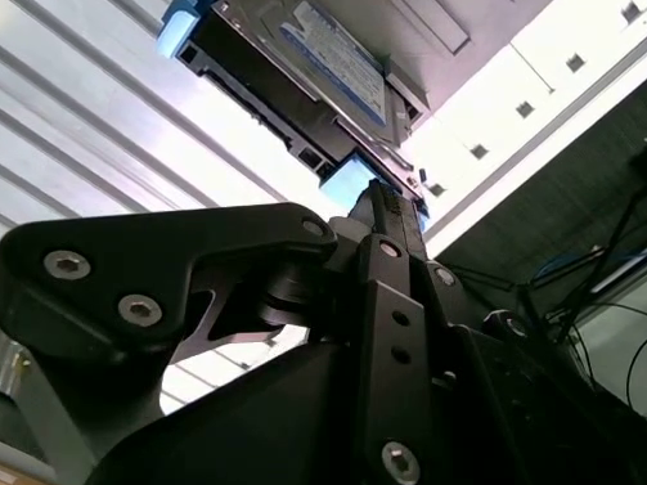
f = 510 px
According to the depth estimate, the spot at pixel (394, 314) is 0.10 meters from the camera.
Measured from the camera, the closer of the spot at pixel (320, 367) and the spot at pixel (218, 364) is the spot at pixel (320, 367).
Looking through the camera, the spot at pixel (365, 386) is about 0.08 meters away.
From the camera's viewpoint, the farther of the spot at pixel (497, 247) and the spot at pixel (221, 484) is the spot at pixel (497, 247).
